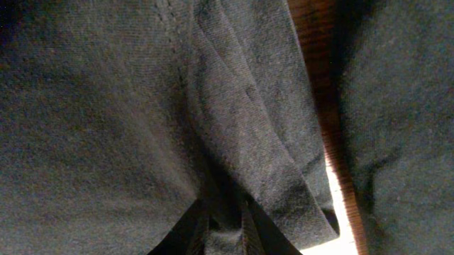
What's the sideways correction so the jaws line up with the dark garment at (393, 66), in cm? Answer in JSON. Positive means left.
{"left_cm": -4.3}
